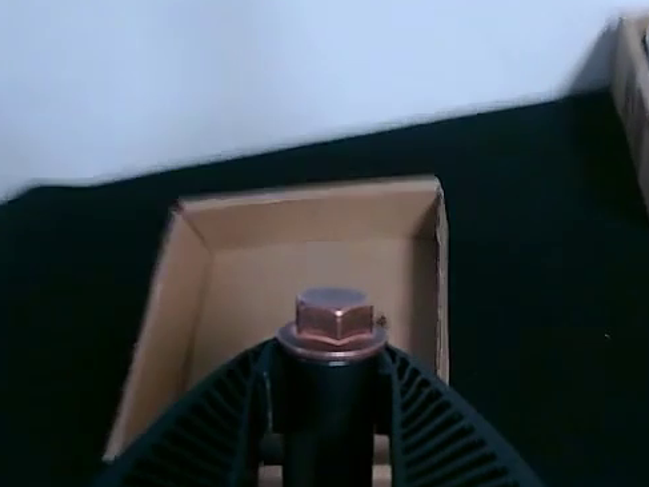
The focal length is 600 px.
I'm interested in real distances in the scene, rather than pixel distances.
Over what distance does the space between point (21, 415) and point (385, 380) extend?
0.32 m

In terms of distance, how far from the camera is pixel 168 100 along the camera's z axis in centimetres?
38.9

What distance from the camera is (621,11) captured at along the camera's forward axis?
333 mm

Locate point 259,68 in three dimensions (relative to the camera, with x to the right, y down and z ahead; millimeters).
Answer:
(-39, -105, 368)

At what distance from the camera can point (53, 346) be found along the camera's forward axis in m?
0.38

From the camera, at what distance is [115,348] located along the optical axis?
0.37 meters

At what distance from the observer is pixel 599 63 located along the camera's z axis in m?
0.36

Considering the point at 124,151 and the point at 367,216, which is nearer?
the point at 367,216

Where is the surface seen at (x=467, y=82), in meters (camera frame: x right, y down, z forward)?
(0.088, -0.100, 0.375)

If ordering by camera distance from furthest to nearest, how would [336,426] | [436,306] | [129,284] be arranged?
[129,284], [436,306], [336,426]

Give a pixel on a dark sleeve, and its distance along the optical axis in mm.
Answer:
(325, 430), 119 mm

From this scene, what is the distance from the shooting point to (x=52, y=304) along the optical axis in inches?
15.81

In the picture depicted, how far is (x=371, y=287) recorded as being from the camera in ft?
1.11

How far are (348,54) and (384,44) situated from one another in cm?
2.2

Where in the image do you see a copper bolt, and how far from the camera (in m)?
[337, 318], 0.116 m

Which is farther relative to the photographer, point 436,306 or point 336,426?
point 436,306

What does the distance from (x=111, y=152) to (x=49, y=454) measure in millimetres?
198

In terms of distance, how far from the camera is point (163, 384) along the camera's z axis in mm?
322

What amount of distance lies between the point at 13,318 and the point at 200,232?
0.14 metres
